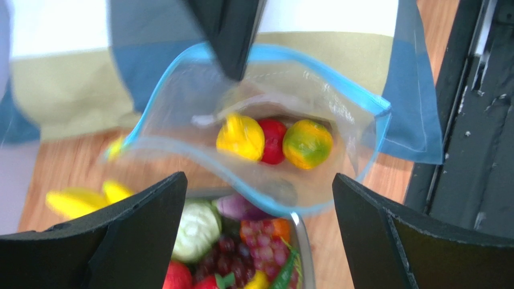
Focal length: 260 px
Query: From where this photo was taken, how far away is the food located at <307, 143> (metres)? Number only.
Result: 0.321
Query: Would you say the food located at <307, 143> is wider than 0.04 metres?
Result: yes
